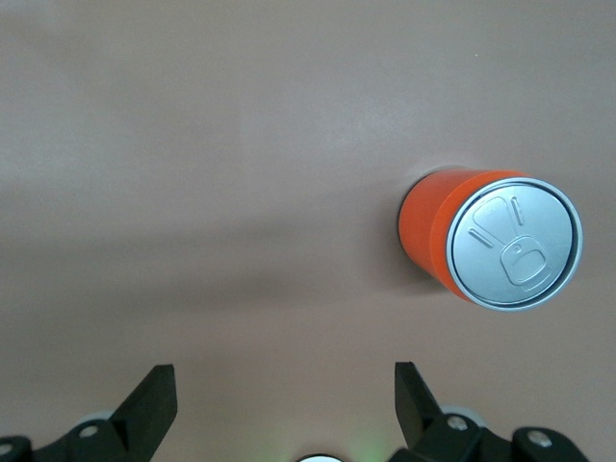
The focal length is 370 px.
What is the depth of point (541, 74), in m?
0.595
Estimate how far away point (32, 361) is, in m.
0.673
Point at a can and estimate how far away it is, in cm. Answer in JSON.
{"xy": [497, 235], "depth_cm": 44.4}
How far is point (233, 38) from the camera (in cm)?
58.3
